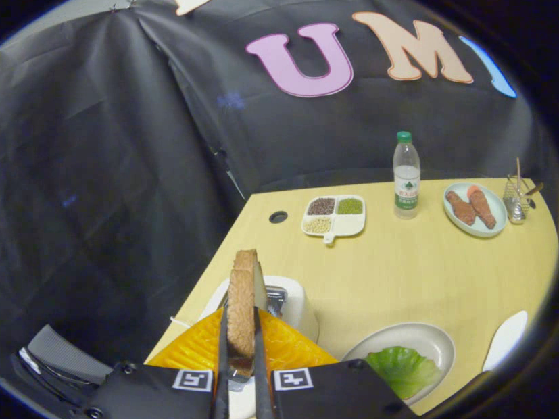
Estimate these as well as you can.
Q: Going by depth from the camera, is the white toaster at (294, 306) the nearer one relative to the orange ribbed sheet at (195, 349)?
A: No
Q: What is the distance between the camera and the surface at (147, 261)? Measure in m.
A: 0.663 m
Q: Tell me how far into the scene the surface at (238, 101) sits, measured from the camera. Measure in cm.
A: 69.8 cm
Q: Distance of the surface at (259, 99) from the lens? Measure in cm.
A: 68.2 cm
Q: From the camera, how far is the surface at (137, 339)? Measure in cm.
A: 59.7 cm
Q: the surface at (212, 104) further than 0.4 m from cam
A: Yes
